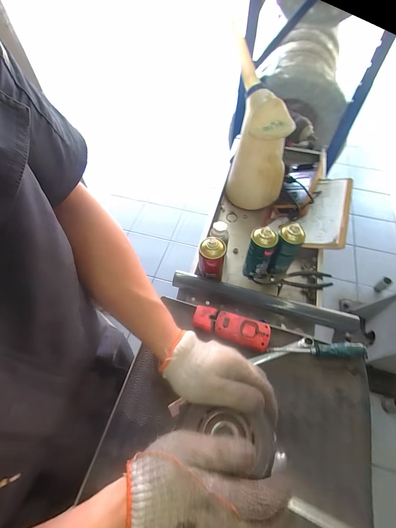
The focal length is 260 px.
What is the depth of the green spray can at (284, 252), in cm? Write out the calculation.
Opposite edges: (296, 222), (278, 276)
Actual size ~ 14.6 cm
Size in pixels = sqrt((296 - 278)**2 + (276 - 222)**2) = 57 px
Depth = focal length * actual size / size in pixels = 260 * 14.6 / 57 = 66.6 cm
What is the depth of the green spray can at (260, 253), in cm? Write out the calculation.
Opposite edges: (268, 226), (251, 279)
Actual size ~ 14.4 cm
Size in pixels = sqrt((268 - 251)**2 + (279 - 226)**2) = 56 px
Depth = focal length * actual size / size in pixels = 260 * 14.4 / 56 = 66.9 cm
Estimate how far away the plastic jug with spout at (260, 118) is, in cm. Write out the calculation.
Opposite edges: (238, 31), (230, 202)
Actual size ~ 52.4 cm
Size in pixels = sqrt((238 - 230)**2 + (202 - 31)**2) = 171 px
Depth = focal length * actual size / size in pixels = 260 * 52.4 / 171 = 79.7 cm
